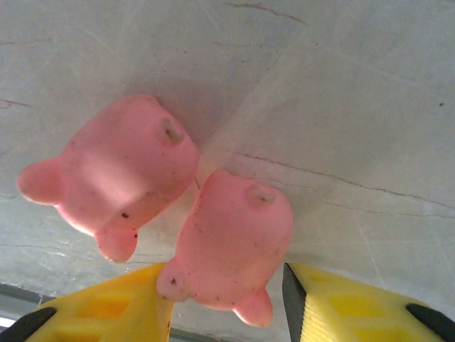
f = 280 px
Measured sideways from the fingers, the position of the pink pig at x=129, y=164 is 0.022 metres left.
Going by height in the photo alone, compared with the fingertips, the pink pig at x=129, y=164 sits higher.
